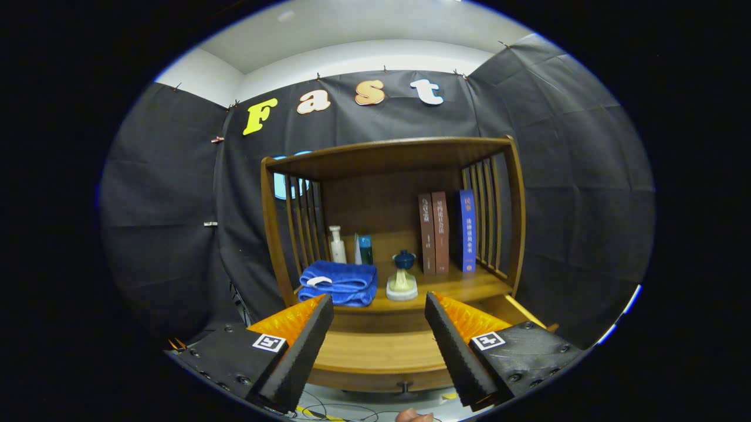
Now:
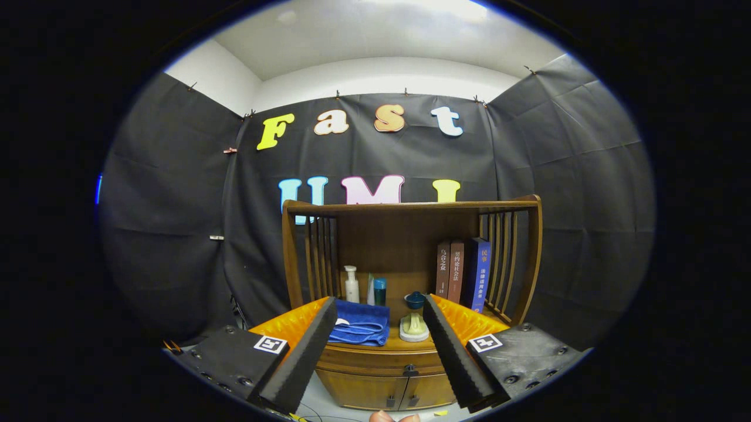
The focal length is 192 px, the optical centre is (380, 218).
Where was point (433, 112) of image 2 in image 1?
[412, 85]
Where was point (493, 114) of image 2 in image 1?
[473, 85]
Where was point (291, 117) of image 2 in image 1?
[274, 101]
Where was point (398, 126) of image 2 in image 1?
[378, 99]
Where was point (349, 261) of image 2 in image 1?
[334, 223]
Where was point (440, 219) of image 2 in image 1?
[423, 175]
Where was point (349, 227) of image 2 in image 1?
[333, 188]
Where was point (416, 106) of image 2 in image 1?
[396, 80]
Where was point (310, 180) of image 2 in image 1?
hidden
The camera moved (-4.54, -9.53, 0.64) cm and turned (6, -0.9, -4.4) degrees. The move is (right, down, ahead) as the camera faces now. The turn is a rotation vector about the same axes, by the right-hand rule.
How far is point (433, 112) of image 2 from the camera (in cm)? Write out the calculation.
In image 1: (412, 85)
Lens distortion: too large to triangulate
Estimated depth ≈ 110.0 cm
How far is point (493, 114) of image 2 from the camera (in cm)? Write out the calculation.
In image 1: (473, 85)
Lens distortion: too large to triangulate
Estimated depth ≈ 105.1 cm
